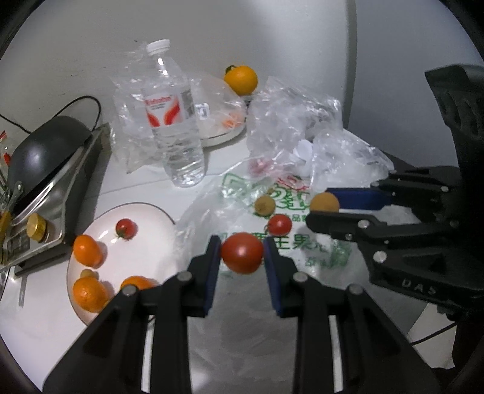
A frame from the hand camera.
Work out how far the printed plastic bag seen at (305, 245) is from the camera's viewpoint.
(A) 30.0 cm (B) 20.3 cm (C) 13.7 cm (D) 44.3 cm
(B)
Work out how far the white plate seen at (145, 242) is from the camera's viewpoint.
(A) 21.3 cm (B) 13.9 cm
(A)
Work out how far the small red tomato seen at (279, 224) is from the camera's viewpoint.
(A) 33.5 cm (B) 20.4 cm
(B)
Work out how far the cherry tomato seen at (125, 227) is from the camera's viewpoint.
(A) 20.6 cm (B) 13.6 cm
(A)
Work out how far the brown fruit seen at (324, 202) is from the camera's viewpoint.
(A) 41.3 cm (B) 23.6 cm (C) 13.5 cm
(C)
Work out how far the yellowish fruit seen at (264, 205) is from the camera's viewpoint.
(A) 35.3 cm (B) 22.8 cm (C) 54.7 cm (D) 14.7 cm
(B)
